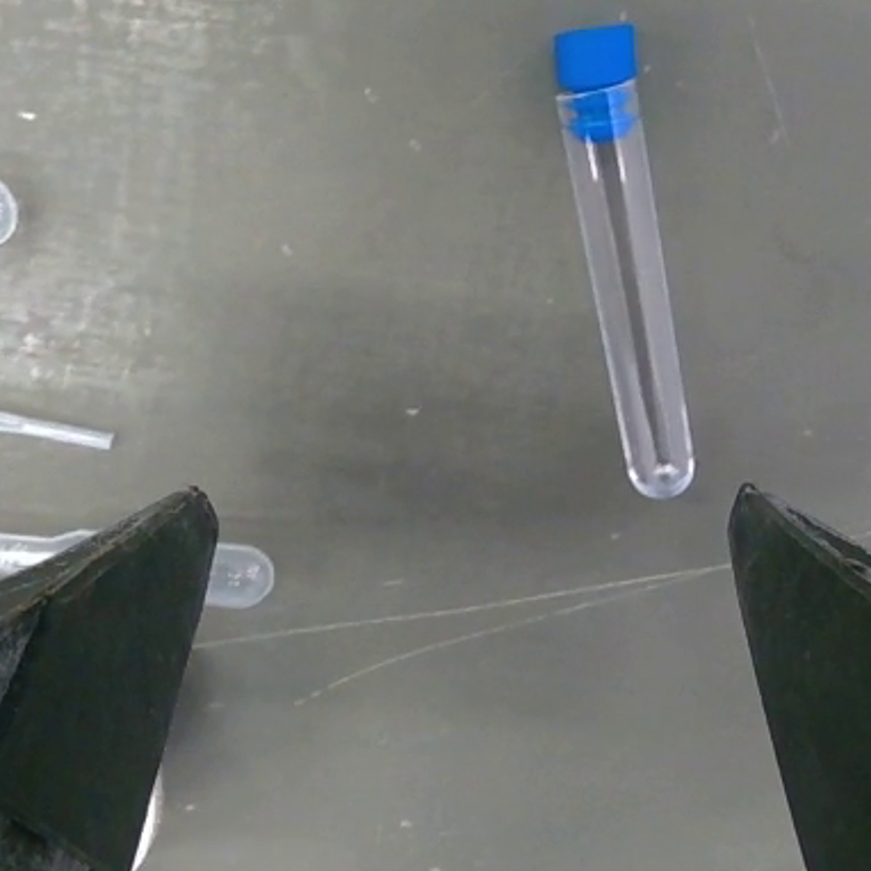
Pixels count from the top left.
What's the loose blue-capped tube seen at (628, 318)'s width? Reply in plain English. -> Side to side, the width of the loose blue-capped tube seen at (628, 318) is about 1.4 centimeters.
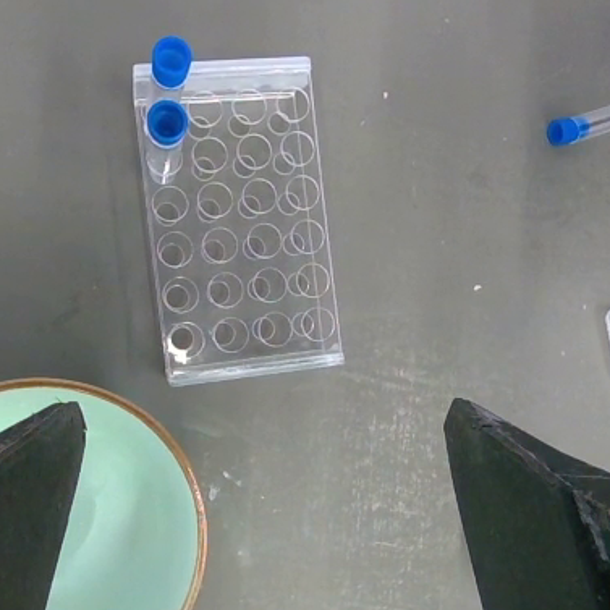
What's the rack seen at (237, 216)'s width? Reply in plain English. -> Side to side, the width of the rack seen at (237, 216) is about 8.5 centimeters.
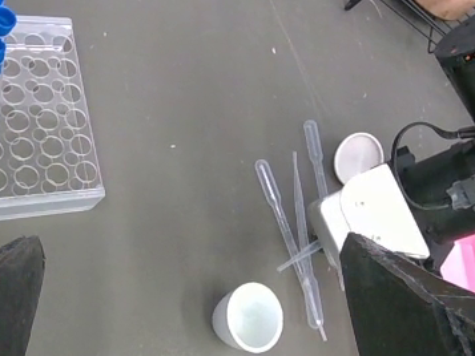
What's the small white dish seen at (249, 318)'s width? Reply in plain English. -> Side to side, the width of the small white dish seen at (249, 318) is about 4.7 centimeters.
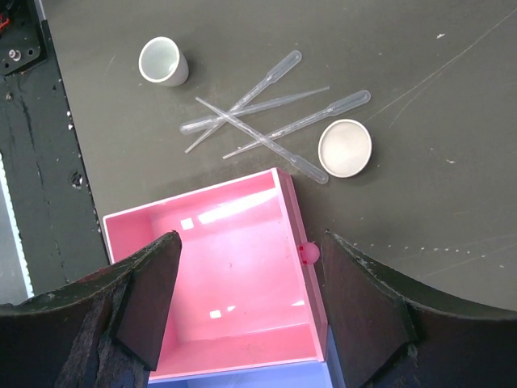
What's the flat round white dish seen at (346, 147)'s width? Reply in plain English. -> Side to side, the width of the flat round white dish seen at (346, 147) is about 5.1 centimeters.
